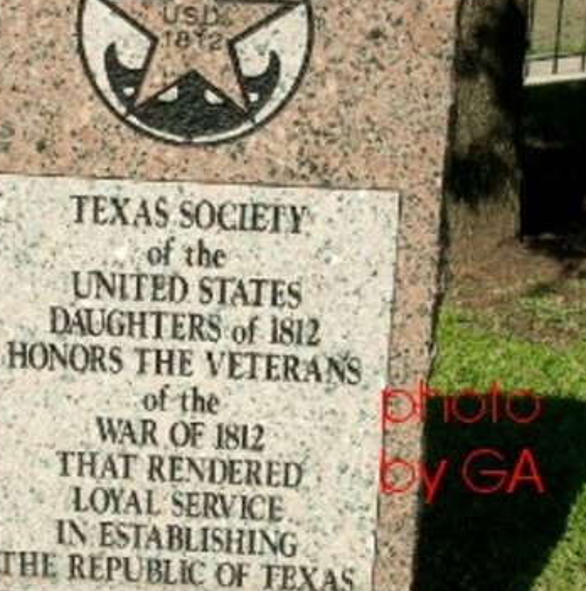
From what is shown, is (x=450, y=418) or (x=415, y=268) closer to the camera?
(x=415, y=268)

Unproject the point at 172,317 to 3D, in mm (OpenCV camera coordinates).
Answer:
(-263, 48, 3970)

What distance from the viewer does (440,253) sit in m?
3.94

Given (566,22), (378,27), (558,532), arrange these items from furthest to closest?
(566,22) → (558,532) → (378,27)

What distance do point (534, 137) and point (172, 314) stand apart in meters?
6.60

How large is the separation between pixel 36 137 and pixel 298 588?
1.18m

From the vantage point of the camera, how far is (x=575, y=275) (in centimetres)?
767

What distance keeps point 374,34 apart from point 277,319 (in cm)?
65

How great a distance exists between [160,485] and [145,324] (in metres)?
0.38

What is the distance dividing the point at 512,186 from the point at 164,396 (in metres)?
4.14

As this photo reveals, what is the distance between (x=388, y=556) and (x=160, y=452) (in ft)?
1.84

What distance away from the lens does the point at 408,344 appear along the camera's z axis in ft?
13.0

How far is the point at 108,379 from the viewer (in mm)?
4010

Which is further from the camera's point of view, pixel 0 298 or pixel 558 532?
pixel 558 532

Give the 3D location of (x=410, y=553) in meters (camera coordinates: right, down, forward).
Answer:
(0.26, 0.58, 4.09)

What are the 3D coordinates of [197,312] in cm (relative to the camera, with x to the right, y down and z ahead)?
(-21, 4, 397)

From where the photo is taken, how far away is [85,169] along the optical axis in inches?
152

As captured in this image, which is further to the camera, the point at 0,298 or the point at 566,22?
the point at 566,22

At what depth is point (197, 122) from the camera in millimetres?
3826

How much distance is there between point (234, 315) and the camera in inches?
156

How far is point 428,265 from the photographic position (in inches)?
154

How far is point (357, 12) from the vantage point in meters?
3.76

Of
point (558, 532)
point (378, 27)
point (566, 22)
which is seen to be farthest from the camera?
point (566, 22)
